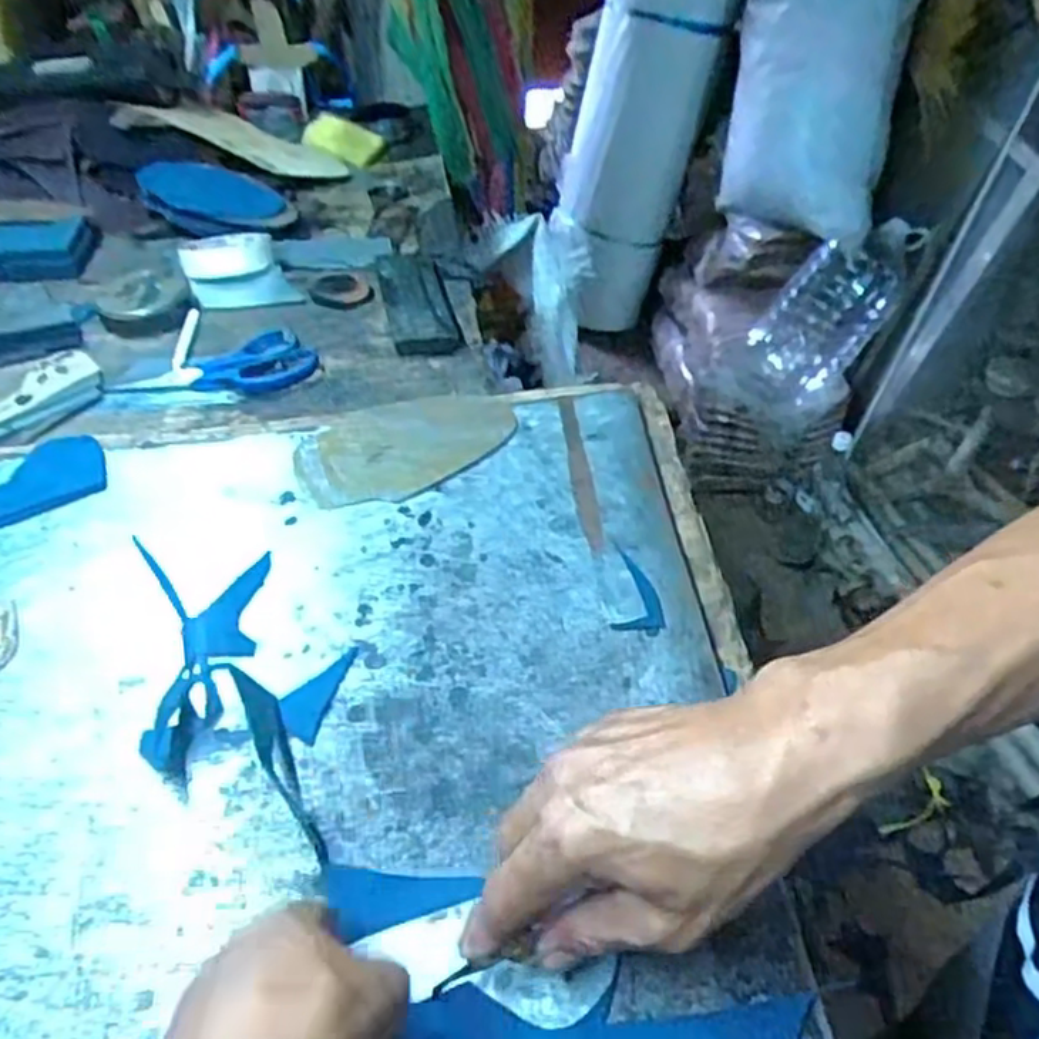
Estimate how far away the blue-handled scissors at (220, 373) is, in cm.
70.1
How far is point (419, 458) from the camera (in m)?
0.595
